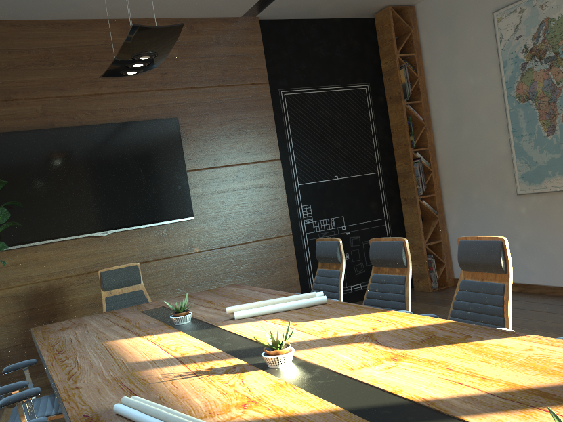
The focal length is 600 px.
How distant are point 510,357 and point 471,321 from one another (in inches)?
48.8

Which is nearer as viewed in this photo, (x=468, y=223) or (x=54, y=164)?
(x=54, y=164)

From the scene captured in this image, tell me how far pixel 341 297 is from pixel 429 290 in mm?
3377

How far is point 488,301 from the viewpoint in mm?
3358

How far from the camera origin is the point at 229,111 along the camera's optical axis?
279 inches

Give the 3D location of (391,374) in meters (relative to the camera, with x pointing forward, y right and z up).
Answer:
(2.26, 0.42, -0.62)

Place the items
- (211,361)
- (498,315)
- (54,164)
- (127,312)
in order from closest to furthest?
(211,361)
(498,315)
(127,312)
(54,164)

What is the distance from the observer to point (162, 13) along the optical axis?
663 cm

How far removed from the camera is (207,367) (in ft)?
9.04

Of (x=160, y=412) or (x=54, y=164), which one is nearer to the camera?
(x=160, y=412)

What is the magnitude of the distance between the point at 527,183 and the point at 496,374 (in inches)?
200

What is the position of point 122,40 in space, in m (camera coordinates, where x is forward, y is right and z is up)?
(6.59, -1.73, 1.86)

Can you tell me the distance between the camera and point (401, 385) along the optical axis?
6.94ft

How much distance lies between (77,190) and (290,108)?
2814 mm

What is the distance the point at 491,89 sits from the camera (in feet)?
22.9

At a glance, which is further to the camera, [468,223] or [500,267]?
[468,223]

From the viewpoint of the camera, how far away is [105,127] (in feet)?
21.0

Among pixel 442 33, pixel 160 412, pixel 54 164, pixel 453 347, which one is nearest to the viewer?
pixel 160 412

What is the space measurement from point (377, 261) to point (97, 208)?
3.34m

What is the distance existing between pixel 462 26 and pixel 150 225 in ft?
14.2

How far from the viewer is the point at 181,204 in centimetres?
672

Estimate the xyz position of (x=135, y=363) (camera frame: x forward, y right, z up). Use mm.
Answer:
(3043, -745, -780)

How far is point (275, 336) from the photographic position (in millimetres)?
3155
